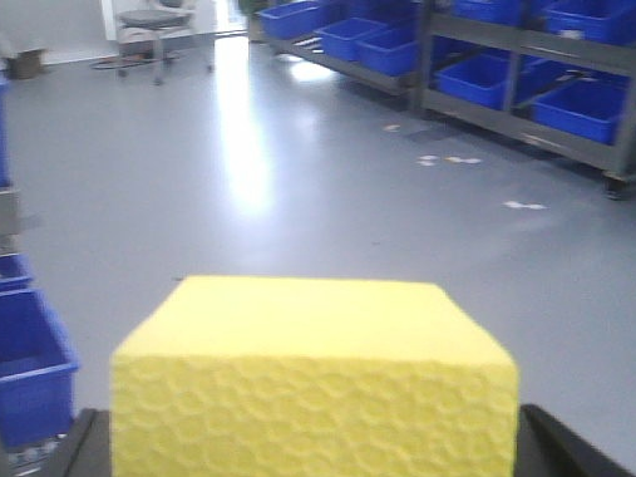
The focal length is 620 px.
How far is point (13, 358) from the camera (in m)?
1.47
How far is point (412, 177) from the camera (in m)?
2.83
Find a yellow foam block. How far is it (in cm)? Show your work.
Position in the image: (310, 378)
Edges: (112, 439), (514, 439)
Size in pixels = 514 − 112 = 402 px
True size ≈ 5.2 cm
Distance = focal length × true size ÷ size in pixels = 620 × 5.2 ÷ 402 = 8.0 cm
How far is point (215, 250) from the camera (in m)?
2.32
